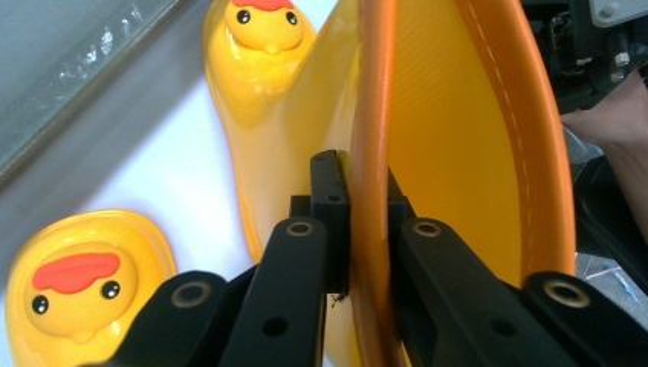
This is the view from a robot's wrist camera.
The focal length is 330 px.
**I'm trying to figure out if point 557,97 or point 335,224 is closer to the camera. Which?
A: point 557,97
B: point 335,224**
B

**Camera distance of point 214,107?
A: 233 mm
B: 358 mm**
A

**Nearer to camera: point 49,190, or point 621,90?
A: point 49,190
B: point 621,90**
A

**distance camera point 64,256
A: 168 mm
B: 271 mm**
A

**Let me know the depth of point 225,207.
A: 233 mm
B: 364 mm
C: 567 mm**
A

